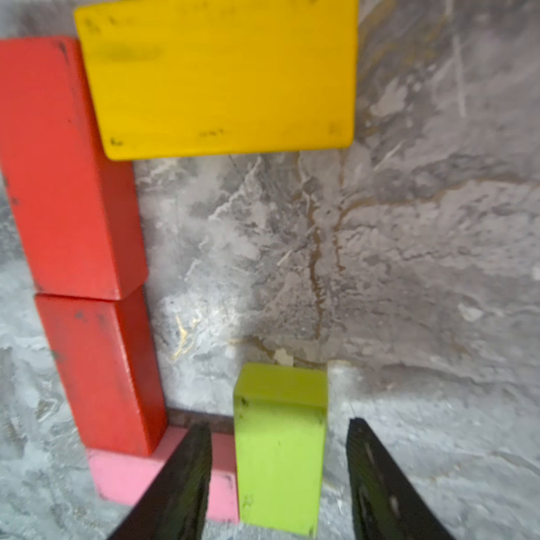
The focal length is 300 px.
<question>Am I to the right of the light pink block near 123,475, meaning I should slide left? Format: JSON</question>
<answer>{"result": true}</answer>
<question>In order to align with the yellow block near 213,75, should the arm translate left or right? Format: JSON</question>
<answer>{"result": "left"}</answer>
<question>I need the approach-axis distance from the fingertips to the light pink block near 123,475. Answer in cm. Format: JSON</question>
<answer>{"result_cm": 0.7}</answer>
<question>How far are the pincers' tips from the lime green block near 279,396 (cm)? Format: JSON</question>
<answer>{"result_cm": 1.4}</answer>
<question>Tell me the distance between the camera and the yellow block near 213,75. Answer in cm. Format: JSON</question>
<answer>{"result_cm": 6.4}</answer>
